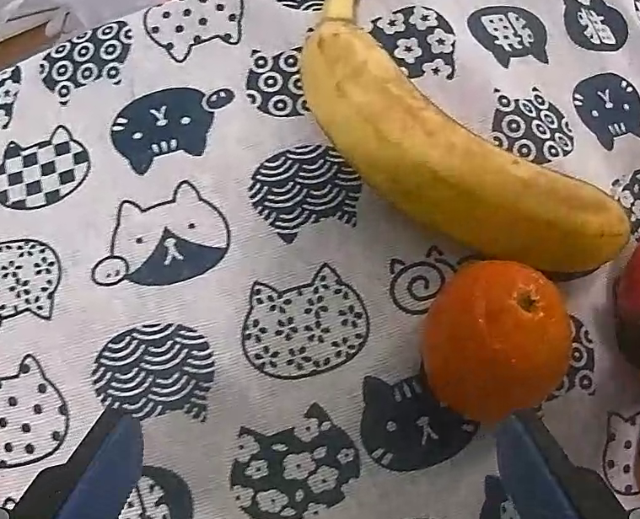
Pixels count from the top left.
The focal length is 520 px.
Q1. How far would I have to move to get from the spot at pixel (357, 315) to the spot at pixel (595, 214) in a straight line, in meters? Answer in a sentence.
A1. Measured in 3D, the distance from the spot at pixel (357, 315) to the spot at pixel (595, 214) is 0.089 m.

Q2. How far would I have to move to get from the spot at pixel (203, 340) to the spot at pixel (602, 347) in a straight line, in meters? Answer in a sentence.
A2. Measured in 3D, the distance from the spot at pixel (203, 340) to the spot at pixel (602, 347) is 0.143 m.

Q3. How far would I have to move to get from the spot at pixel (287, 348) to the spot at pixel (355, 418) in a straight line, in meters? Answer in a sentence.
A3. Measured in 3D, the distance from the spot at pixel (287, 348) to the spot at pixel (355, 418) is 0.032 m.

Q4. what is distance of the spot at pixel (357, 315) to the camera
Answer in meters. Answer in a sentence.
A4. Looking through the camera, the spot at pixel (357, 315) is about 0.172 m away.

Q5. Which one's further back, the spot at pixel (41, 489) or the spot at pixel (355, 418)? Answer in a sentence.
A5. Comparing the spot at pixel (355, 418) and the spot at pixel (41, 489), the more distant object is the spot at pixel (355, 418).

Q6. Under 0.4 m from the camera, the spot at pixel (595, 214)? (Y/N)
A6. Y

